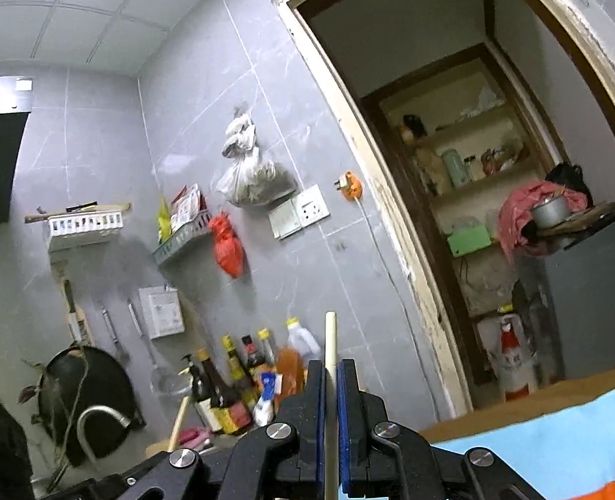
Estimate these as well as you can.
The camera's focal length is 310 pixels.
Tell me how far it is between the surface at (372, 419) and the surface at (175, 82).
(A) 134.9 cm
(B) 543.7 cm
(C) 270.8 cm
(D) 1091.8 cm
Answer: (A) 134.9 cm
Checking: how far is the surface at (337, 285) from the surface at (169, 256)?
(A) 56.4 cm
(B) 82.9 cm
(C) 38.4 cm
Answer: (A) 56.4 cm
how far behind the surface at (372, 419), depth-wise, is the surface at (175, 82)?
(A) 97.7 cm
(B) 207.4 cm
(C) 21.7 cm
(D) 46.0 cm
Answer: (A) 97.7 cm
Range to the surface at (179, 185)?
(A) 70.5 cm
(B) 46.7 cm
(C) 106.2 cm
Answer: (C) 106.2 cm
